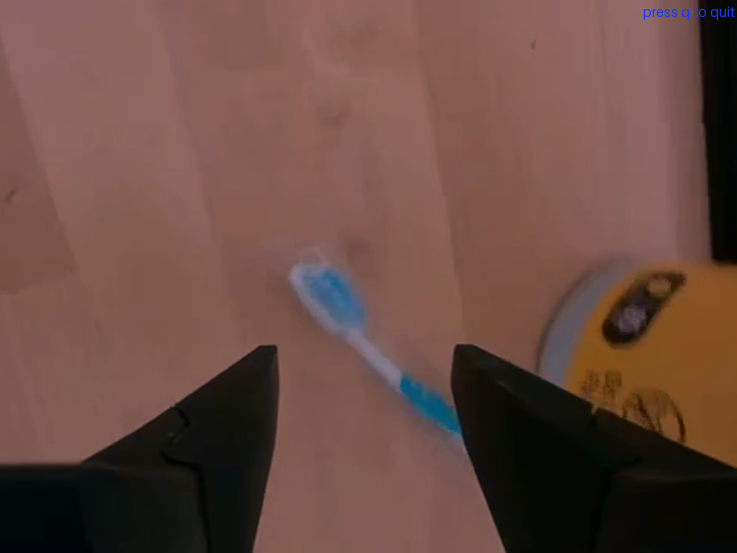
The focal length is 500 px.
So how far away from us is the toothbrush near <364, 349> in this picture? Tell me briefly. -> About 19.0 cm from the camera.
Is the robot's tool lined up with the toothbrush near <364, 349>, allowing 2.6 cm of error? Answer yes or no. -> No
